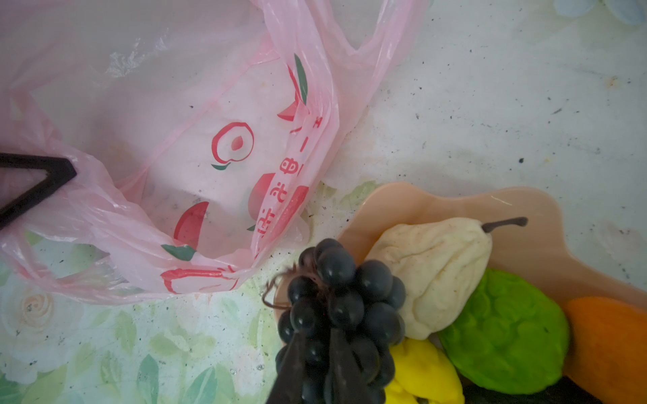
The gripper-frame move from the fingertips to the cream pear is 6.8 cm to the right, 0.3 cm up and 4.0 cm forward.
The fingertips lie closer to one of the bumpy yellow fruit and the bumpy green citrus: the bumpy yellow fruit.
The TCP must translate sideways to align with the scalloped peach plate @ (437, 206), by 9.3 cm to the right.
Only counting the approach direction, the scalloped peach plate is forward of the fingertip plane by 9.2 cm.
